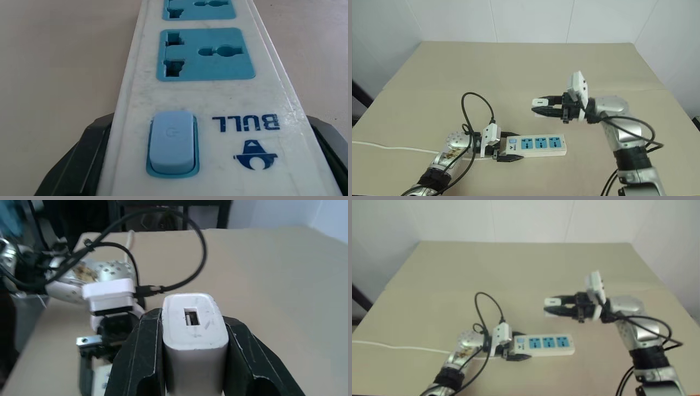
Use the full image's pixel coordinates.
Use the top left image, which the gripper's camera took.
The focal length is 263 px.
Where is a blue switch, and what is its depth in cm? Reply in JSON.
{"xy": [172, 143], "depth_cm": 6.5}
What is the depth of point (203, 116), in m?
0.074
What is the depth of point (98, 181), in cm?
6.3
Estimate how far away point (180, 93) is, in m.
0.081
